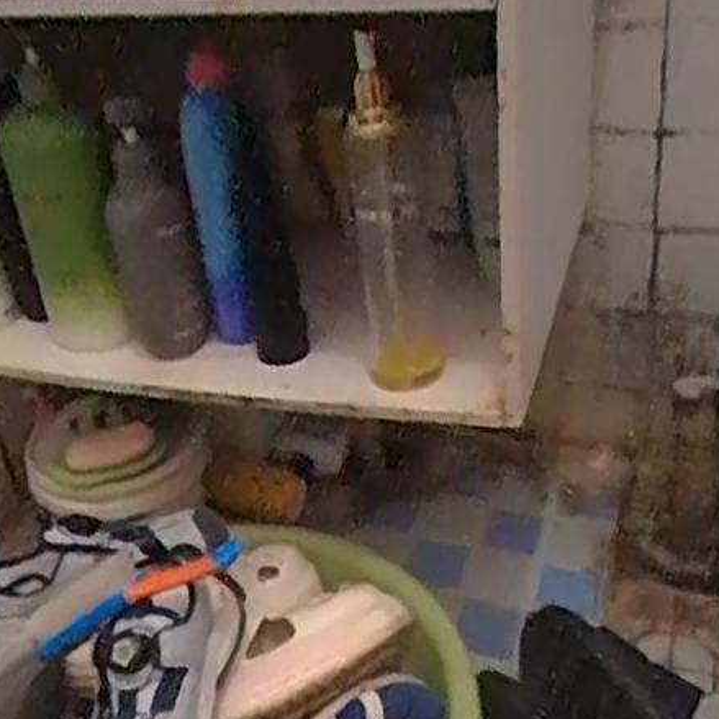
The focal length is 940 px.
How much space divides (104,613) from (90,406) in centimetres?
37.8

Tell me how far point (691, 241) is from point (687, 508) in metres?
0.303

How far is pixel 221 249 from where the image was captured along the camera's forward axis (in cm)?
78.2

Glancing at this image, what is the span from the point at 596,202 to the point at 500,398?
415 millimetres

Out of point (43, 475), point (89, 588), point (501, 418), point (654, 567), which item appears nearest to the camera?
point (89, 588)

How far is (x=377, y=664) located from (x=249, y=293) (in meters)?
0.319

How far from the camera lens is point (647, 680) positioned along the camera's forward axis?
2.560 feet

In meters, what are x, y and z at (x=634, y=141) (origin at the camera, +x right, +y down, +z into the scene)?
(0.289, -0.229, 0.980)

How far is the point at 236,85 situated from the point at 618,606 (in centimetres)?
68.3

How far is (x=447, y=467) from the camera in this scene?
1140 millimetres

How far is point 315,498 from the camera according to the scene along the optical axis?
3.829ft

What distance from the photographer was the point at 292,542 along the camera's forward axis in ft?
2.888

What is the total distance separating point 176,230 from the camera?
78.7cm

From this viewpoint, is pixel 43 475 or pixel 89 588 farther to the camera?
pixel 43 475

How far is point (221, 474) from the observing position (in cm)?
116.5

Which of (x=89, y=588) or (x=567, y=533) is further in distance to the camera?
(x=567, y=533)

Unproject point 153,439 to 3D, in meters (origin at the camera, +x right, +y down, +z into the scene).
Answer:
(-0.218, 0.085, 1.001)

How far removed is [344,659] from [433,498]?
0.452 metres

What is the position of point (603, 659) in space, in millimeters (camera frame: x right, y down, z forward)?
(206, 253, 792)

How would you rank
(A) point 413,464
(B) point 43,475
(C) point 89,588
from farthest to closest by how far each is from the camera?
(A) point 413,464, (B) point 43,475, (C) point 89,588

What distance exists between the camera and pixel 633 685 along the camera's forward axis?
77.5cm

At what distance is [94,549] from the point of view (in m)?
0.720
